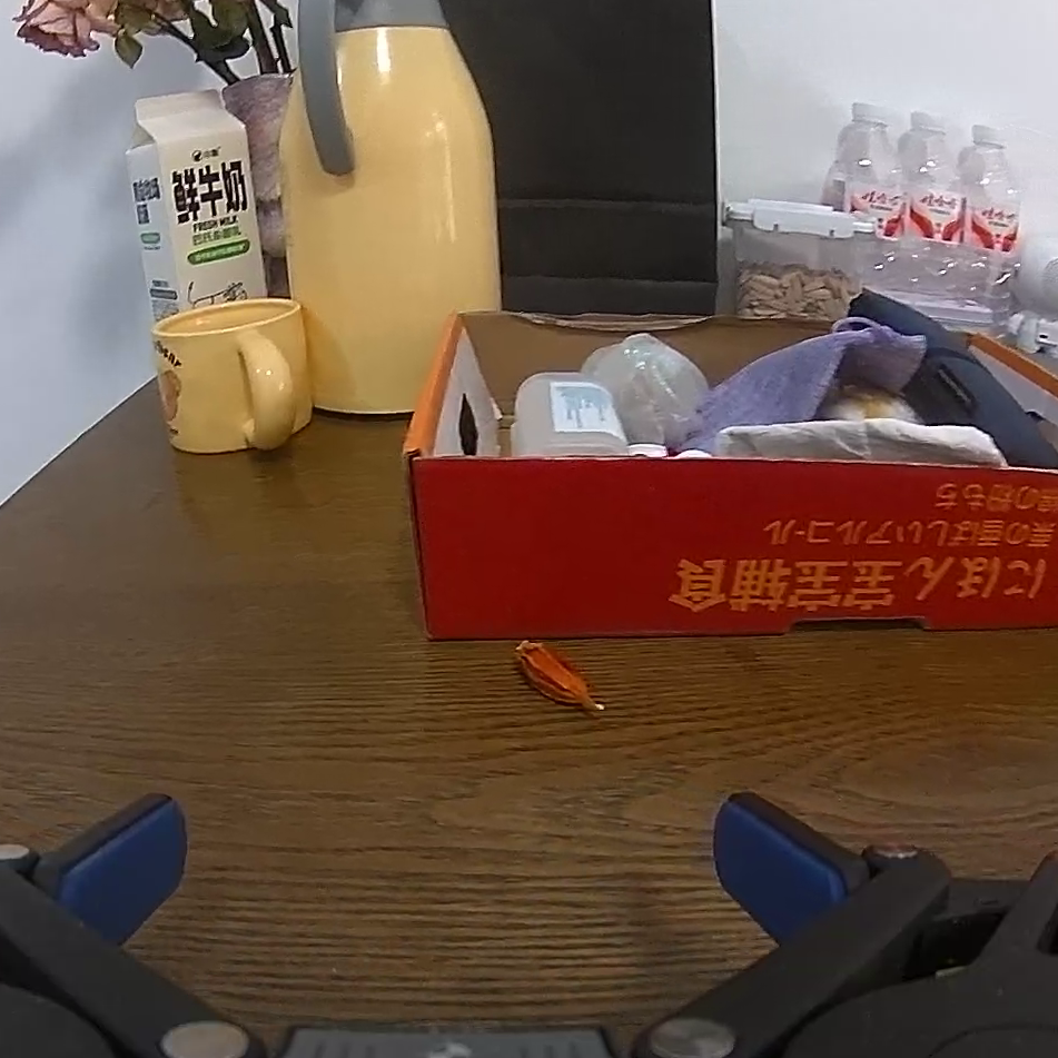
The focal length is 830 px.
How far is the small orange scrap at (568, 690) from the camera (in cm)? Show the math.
Actual size ≈ 3.6 cm
Endpoints: (516, 646), (597, 714)
Size in the image = √((597 − 516)² + (714 − 646)²) = 106 px
Depth = focal length × actual size ÷ size in the image = 830 × 3.6 ÷ 106 = 28.2 cm
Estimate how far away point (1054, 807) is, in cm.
20.1
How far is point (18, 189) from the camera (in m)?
0.69
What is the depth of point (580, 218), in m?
0.58
